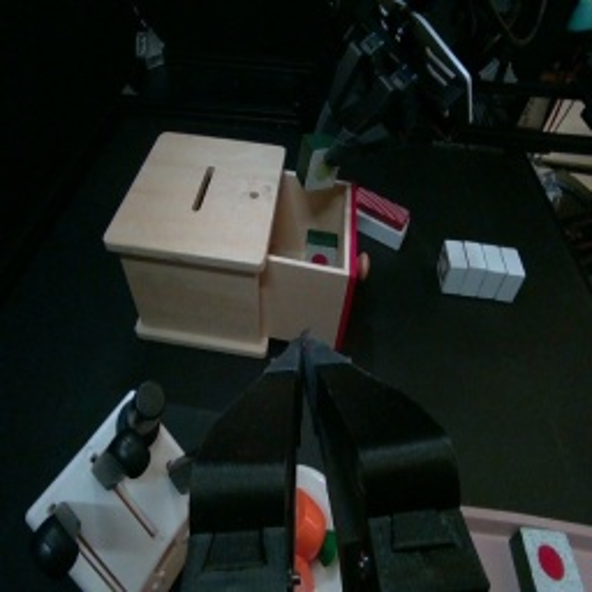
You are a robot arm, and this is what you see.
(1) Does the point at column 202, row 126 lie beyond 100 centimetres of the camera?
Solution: no
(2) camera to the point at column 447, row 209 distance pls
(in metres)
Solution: roughly 0.61 metres
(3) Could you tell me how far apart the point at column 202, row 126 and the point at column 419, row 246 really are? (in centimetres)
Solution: roughly 45 centimetres
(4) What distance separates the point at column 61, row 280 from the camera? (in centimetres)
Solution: roughly 50 centimetres
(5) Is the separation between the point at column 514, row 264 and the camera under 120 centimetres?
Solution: yes
